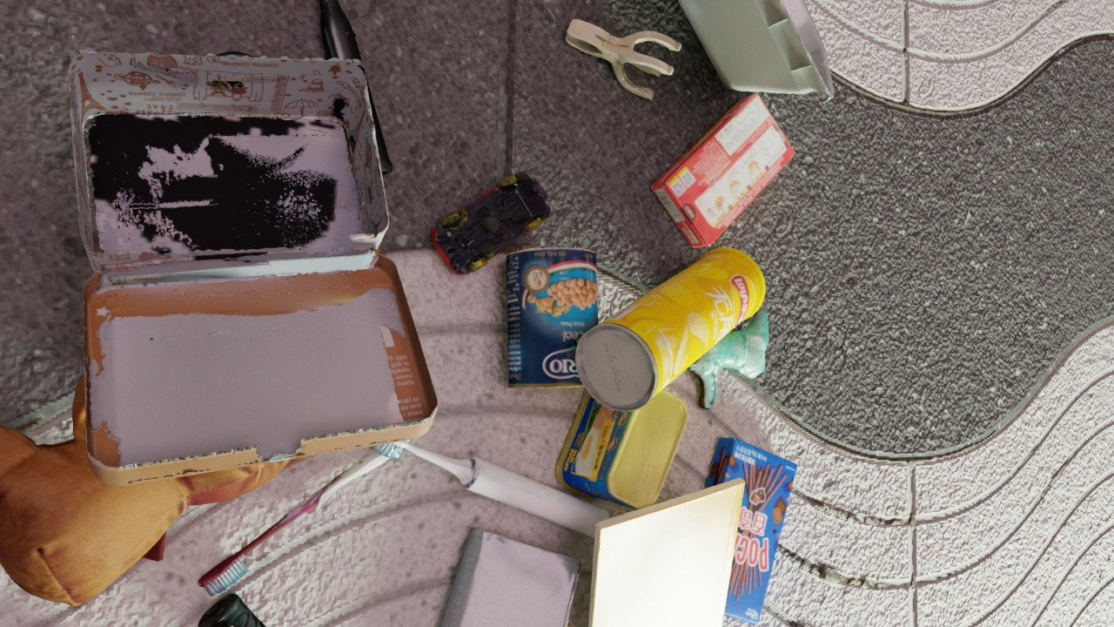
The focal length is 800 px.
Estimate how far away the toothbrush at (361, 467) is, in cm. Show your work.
Edge pixels: (205, 591), (399, 445)
Actual size across the line of sight ~ 17.8 cm
Size in the image = sqrt((399 - 205)**2 + (591 - 445)**2) = 243 px
Depth = focal length * actual size / size in the image = 800 * 17.8 / 243 = 58.6 cm
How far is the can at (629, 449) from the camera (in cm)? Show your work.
Edge pixels: (668, 390), (624, 506)
Actual size across the line of sight ~ 10.3 cm
Size in the image = sqrt((668 - 624)**2 + (506 - 390)**2) = 124 px
Depth = focal length * actual size / size in the image = 800 * 10.3 / 124 = 66.5 cm
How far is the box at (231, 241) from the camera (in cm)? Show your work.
Edge pixels: (234, 57), (234, 469)
Actual size across the line of sight ~ 24.9 cm
Size in the image = 469 - 57 = 412 px
Depth = focal length * actual size / size in the image = 800 * 24.9 / 412 = 48.3 cm
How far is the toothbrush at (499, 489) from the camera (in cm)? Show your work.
Edge pixels: (393, 443), (598, 523)
Actual size across the line of sight ~ 17.5 cm
Size in the image = sqrt((598 - 393)**2 + (523 - 443)**2) = 220 px
Depth = focal length * actual size / size in the image = 800 * 17.5 / 220 = 63.6 cm
